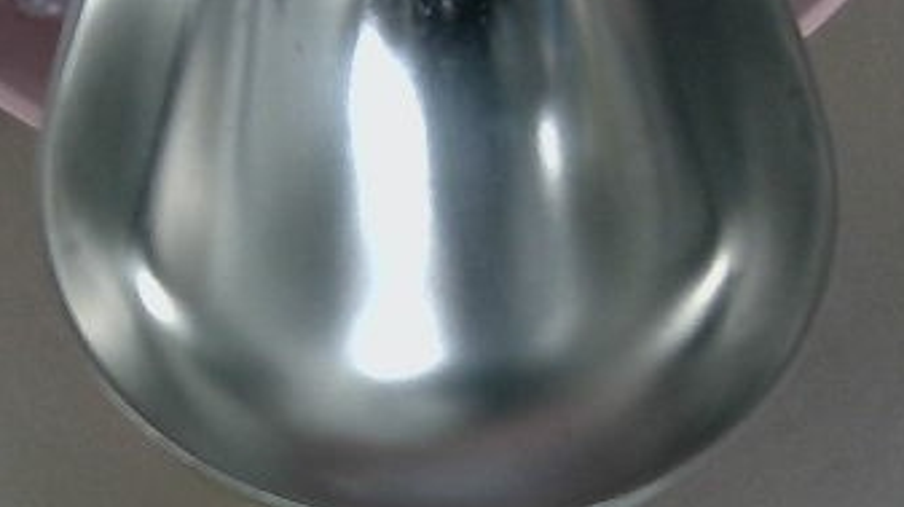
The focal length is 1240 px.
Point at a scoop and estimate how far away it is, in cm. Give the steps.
Location: (438, 162)
Opposite edges: (95, 362), (784, 362)
Apparent size = 784 - 95 = 689 px
True size ≈ 7.1 cm
Distance = focal length * true size / apparent size = 1240 * 7.1 / 689 = 12.8 cm
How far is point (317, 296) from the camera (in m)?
0.121
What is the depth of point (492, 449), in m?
0.118
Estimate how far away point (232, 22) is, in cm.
12.1
